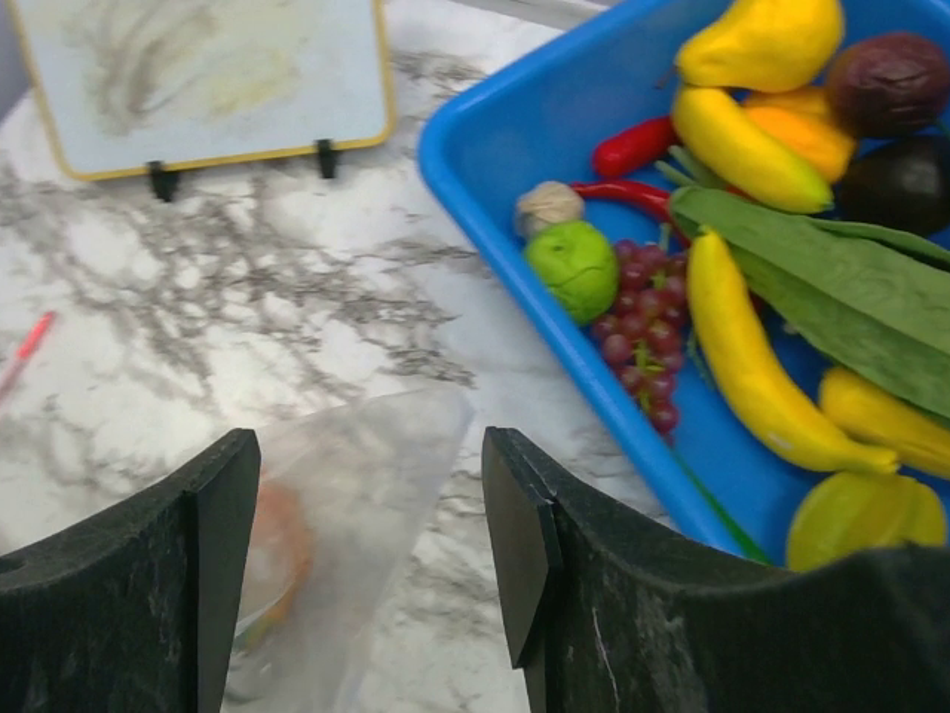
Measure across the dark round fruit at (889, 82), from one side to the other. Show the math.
True size ≈ 5.9 cm
Edge pixels: (872, 38), (909, 133)
Apparent size = √((909 − 872)² + (133 − 38)²) = 102 px
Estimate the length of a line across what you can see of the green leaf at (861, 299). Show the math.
True size ≈ 7.3 cm
Edge pixels: (834, 359), (894, 230)
Apparent size = √((894 − 834)² + (359 − 230)²) = 142 px
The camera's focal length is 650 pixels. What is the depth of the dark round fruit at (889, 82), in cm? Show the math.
Depth = focal length × true size / apparent size = 650 × 5.9 / 102 = 37.6 cm
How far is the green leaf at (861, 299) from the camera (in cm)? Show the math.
Depth = focal length × true size / apparent size = 650 × 7.3 / 142 = 33.4 cm
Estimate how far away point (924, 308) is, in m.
0.320
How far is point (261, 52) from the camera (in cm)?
49.7
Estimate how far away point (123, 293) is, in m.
0.537
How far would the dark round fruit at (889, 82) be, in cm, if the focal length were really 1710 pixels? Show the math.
Depth = focal length × true size / apparent size = 1710 × 5.9 / 102 = 98.9 cm
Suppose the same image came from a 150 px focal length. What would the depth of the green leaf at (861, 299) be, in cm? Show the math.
Depth = focal length × true size / apparent size = 150 × 7.3 / 142 = 7.7 cm
